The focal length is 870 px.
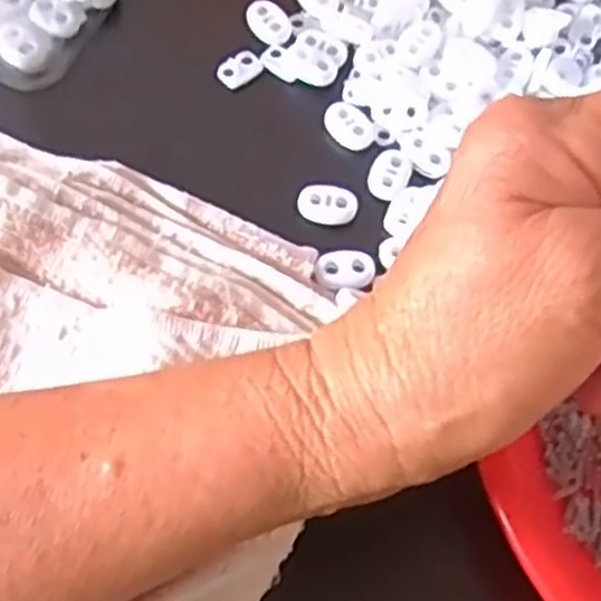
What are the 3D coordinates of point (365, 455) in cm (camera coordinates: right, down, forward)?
(1.6, 3.7, 20.5)

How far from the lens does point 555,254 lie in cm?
18.8

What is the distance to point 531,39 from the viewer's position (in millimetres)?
365

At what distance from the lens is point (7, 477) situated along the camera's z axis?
0.21 meters

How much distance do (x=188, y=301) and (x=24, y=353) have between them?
57 millimetres

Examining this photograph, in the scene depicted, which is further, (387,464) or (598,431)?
(598,431)

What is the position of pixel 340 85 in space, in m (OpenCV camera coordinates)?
(0.017, -0.089, 0.368)

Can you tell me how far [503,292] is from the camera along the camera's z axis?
19.2 cm

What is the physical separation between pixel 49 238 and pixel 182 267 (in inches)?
1.88

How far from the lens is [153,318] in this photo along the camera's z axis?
295 millimetres

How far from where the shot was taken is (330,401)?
20.6 centimetres

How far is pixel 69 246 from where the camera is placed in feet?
1.02

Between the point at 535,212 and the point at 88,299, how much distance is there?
168mm

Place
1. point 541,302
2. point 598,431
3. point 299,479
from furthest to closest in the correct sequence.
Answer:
point 598,431
point 299,479
point 541,302

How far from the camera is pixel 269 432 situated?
20.6 cm

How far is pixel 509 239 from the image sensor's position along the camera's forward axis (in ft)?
0.63

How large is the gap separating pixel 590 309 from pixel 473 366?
28 mm

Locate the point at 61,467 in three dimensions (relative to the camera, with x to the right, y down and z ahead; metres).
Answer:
(-0.057, 0.040, 0.208)

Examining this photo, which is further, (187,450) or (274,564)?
(274,564)

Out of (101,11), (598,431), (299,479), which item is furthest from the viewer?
(101,11)

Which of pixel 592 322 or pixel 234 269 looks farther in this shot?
pixel 234 269

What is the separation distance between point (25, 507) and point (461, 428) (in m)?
0.10
